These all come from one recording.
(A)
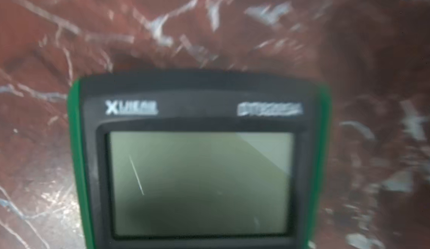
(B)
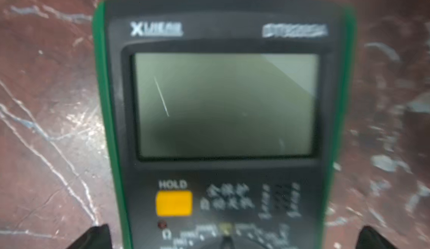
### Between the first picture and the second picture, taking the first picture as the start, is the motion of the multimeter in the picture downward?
No

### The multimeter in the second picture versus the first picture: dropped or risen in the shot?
Risen

